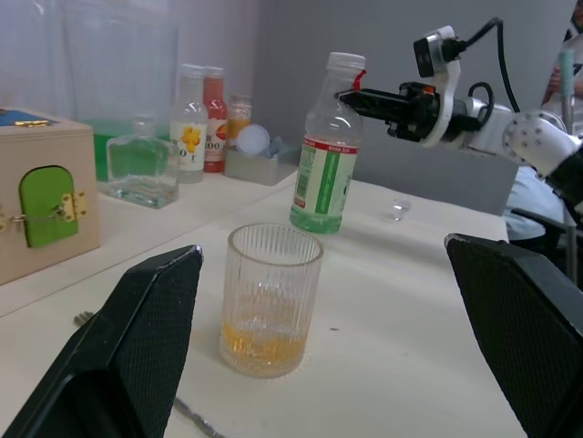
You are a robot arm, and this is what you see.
**Question:** What's the camera's distance to the spot at [212, 411], in mm? No need to be exact.
**Answer:** 228mm

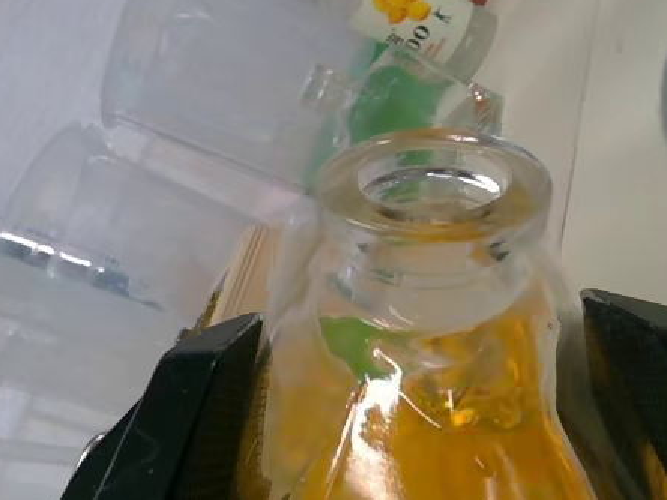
**Question:** What's the camera's distance to the spot at [564, 98], in mm? No need to be exact.
**Answer:** 313mm

